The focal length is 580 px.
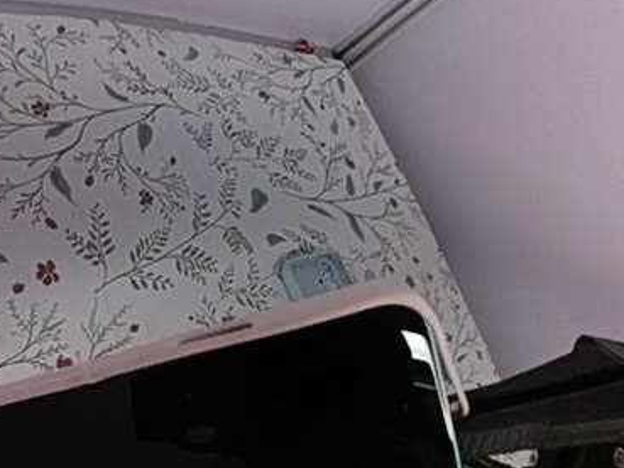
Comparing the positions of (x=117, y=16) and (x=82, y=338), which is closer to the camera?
(x=82, y=338)

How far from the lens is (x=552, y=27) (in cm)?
63.4

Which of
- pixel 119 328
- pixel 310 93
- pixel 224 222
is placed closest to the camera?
pixel 119 328

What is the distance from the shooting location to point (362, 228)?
23.93 inches

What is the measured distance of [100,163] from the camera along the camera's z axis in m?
0.408

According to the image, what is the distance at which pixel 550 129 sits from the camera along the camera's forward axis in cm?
65.1

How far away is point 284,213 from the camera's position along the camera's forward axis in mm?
529

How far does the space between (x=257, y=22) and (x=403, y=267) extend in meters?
0.333

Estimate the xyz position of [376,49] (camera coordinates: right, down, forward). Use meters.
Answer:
(0.090, -0.262, 0.789)

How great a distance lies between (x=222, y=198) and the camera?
0.481 m

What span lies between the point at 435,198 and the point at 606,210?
0.225 m

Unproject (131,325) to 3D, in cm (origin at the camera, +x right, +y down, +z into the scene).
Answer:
(-12.0, 5.9, 36.6)

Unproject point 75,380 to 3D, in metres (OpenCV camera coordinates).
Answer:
(-0.055, 0.033, 0.122)

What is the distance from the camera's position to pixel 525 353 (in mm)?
694

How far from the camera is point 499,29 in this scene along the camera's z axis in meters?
0.678

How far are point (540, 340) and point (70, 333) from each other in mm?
563

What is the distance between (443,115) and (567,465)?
62.7 cm

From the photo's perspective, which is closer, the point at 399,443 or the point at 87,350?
the point at 399,443

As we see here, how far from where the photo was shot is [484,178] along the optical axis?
2.322 ft

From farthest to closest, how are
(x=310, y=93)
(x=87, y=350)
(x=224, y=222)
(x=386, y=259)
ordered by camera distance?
(x=310, y=93) > (x=386, y=259) > (x=224, y=222) > (x=87, y=350)

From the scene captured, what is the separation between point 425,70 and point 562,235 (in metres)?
0.283

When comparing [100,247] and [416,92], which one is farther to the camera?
[416,92]

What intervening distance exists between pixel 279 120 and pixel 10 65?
0.932ft
